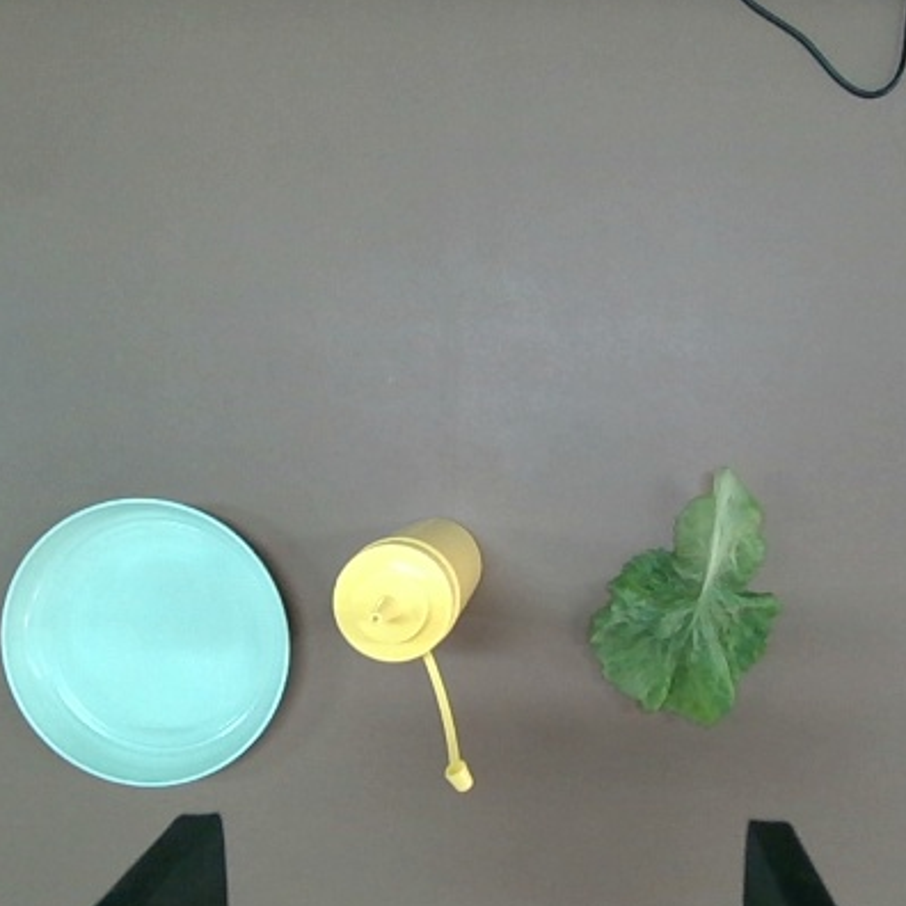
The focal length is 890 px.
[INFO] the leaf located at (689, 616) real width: 13.8 centimeters.
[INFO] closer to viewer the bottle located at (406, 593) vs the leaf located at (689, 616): The bottle.
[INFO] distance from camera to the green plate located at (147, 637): 61.3 centimeters.
